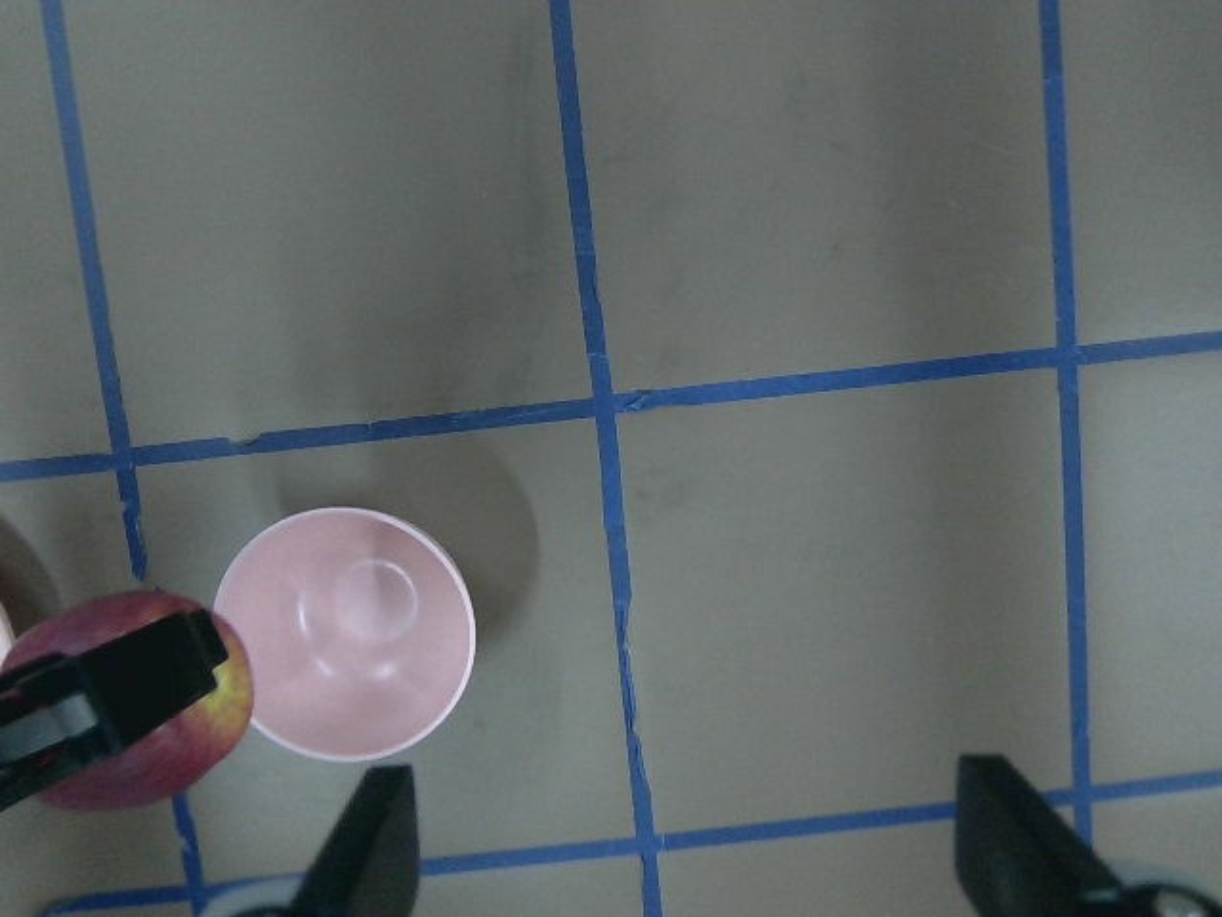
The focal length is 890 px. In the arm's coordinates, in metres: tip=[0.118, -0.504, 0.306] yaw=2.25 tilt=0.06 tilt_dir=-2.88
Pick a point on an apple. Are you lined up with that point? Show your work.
Apple: pixel (193, 740)
Where the gripper would land: (630, 544)
Error right in the image ≈ -0.166 m
Error up in the image ≈ -0.050 m
Image right, in the arm's axes = (cos(yaw), sin(yaw)) = (cos(2.25), sin(2.25)) = (-0.628, 0.778)
Image up, in the arm's axes = (-sin(yaw), cos(yaw)) = (-0.778, -0.628)
Move = error right × image right + error up × image up = -0.166 × (-0.628, 0.778) + (-0.050) × (-0.778, -0.628) = (0.143, -0.098) m
Target = tip + move = (0.118, -0.504) + (0.143, -0.098) = (0.261, -0.602) m
Length of the move = √(0.143² + (-0.098)²) = 0.173 m
Lined up (within 0.02 m)? 0.173 ≥ 0.02, so no
